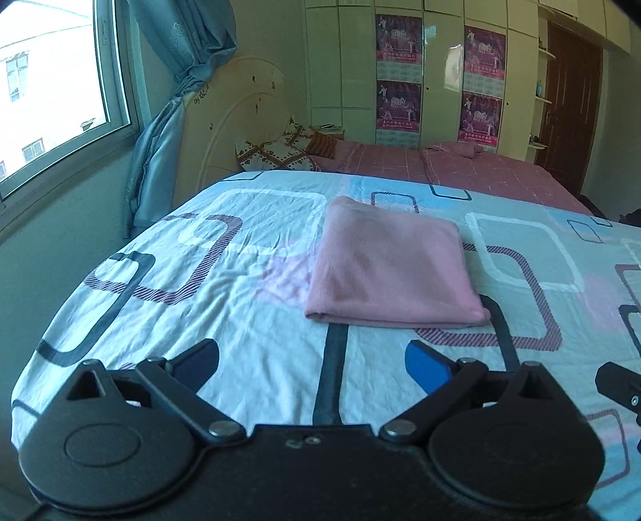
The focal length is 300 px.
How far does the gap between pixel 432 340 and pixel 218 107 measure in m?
1.149

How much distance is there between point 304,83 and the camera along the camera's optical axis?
2.198 metres

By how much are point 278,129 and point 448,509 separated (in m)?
1.889

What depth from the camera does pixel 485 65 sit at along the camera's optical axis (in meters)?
1.765

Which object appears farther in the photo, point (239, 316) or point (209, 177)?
point (209, 177)

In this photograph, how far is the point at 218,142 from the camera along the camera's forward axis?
1.096 m

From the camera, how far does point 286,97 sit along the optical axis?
176.2 centimetres

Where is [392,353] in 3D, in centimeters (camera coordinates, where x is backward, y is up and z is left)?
(-34.1, -9.7, -9.4)

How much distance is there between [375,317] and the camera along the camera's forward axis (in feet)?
1.203

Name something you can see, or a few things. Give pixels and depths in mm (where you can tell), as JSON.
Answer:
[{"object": "bedspread", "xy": [240, 360], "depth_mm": 333}, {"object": "pink knitted garment", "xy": [390, 262], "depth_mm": 423}, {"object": "window", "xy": [56, 92]}, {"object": "tall wardrobe", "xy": [442, 114], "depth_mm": 2162}]

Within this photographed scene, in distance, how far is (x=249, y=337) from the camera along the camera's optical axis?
36.1 centimetres

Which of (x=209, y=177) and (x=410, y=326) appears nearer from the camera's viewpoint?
(x=410, y=326)

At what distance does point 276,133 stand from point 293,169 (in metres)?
0.520

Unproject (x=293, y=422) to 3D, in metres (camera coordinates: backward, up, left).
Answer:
(-0.274, -0.151, 0.021)

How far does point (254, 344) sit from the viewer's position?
35.4 cm

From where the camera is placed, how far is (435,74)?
1956 mm

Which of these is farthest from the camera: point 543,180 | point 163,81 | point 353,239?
point 543,180

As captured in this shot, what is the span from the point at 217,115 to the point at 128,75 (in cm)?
43.3
